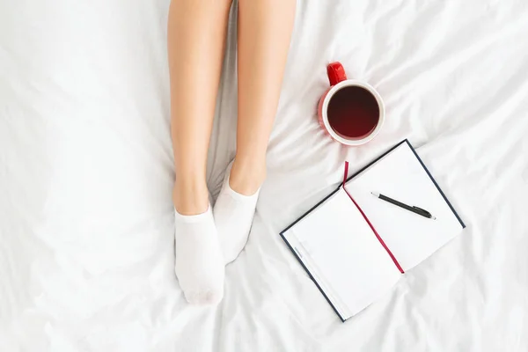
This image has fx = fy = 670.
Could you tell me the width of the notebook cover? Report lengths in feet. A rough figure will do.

1 foot

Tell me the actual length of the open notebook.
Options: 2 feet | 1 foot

1 foot

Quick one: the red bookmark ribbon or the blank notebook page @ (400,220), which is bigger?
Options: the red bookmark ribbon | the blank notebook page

the red bookmark ribbon

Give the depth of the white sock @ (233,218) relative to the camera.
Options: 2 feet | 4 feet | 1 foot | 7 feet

4 feet

